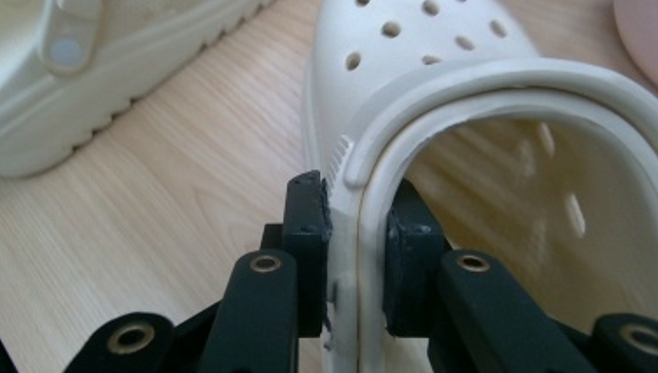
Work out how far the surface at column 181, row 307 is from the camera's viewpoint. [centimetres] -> 18.8 cm
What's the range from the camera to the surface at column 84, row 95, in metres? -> 0.215 m
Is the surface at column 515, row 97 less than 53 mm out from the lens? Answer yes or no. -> no
